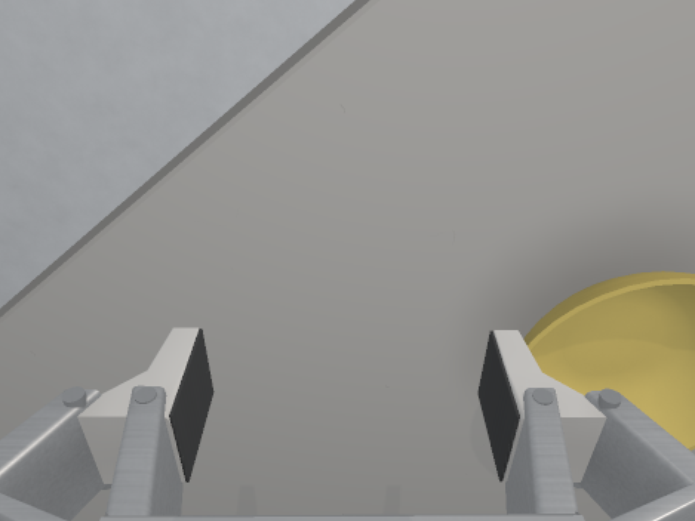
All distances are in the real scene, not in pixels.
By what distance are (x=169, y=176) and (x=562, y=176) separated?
0.177m

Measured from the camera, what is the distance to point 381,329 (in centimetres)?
30.4

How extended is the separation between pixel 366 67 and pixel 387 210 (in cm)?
6.6

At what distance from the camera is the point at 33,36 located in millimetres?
1059

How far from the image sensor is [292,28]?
104.4 cm

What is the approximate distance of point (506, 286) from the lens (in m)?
0.287

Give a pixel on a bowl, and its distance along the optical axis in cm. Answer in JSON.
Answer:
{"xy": [666, 348], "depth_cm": 30.5}

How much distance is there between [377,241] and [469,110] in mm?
75

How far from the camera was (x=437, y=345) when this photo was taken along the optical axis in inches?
12.23

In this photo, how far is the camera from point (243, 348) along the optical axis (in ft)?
1.026

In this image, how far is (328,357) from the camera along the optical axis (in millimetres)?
316

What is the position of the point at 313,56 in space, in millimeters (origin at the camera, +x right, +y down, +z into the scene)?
(-13, -80, 225)

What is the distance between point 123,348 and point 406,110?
0.659 feet

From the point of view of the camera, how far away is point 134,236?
0.272 metres

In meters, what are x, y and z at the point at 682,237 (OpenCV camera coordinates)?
(0.164, -0.011, 0.270)
